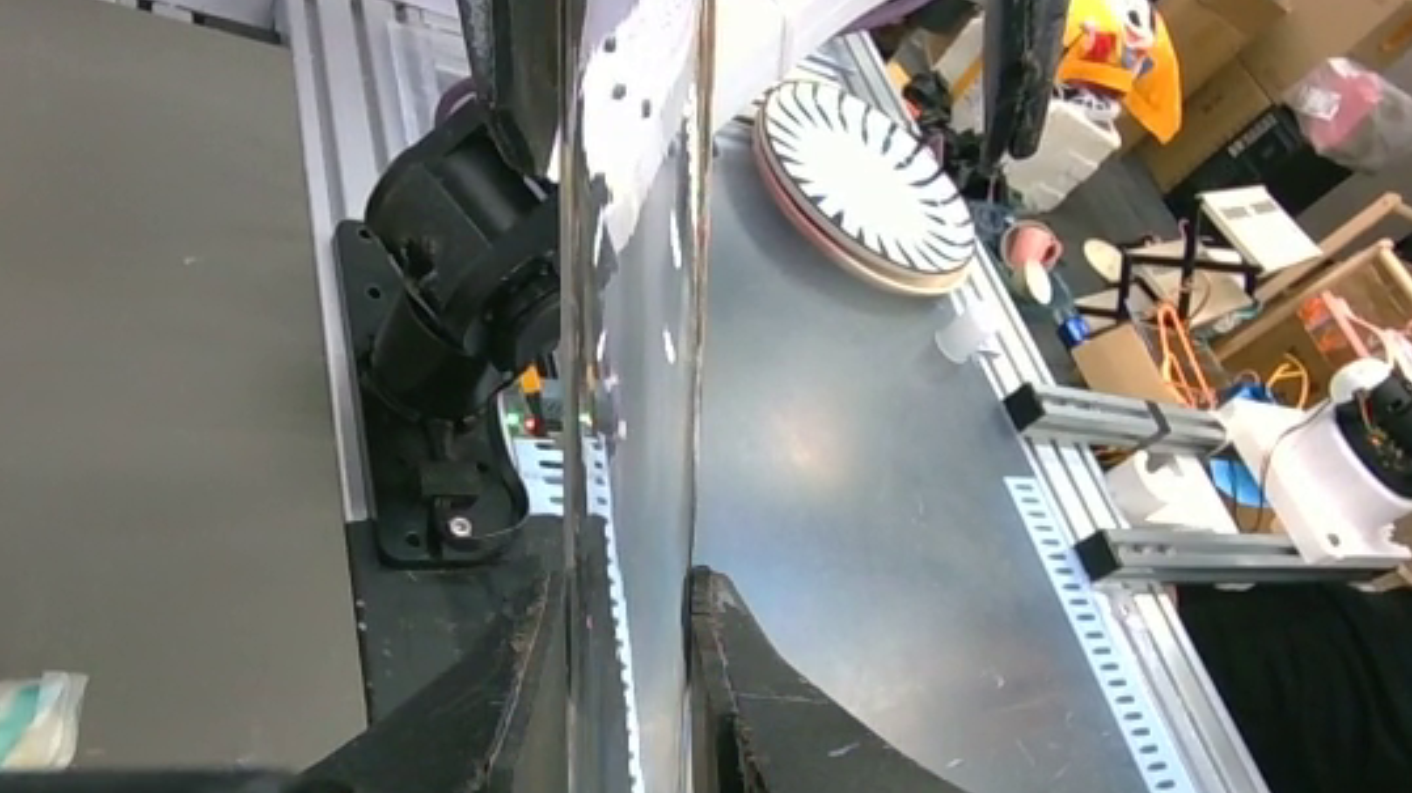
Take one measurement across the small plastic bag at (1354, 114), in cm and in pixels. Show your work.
Real span ≈ 37.7 cm
Edge pixels: (1311, 71), (1398, 158)
Apparent span = √((1398 − 1311)² + (158 − 71)²) = 123 px
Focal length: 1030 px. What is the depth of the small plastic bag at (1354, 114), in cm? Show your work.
Depth = focal length × real span / apparent span = 1030 × 37.7 / 123 = 315.7 cm
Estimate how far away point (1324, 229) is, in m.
3.336
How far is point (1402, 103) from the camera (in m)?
3.068
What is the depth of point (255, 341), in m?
0.476
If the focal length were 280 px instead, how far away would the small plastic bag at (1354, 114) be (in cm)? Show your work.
Depth = focal length × real span / apparent span = 280 × 37.7 / 123 = 85.8 cm
